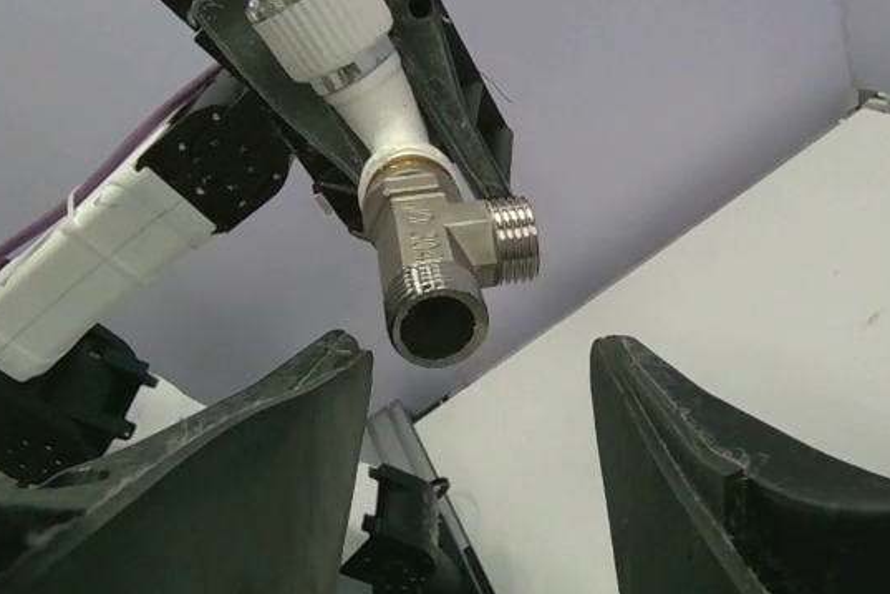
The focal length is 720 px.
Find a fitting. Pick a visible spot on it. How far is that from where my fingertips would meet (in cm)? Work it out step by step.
Where the fingertips would meet: at (478, 348), depth ~ 14.9 cm
Fitting: at (458, 246), depth ~ 15.1 cm
Forward = object depth - fingertip depth = 15.1 - 14.9 = 0.2 cm
Right of the fingertips ~ -0.4 cm
Down from the fingertips ~ -2.1 cm
Straight-line distance = sqrt(forward**2 + right**2 + down**2) = sqrt(0.2**2 + (-0.4)**2 + (-2.1)**2) = 2.1 cm
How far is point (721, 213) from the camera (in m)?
0.89
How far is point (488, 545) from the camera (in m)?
0.67
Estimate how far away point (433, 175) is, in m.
0.18
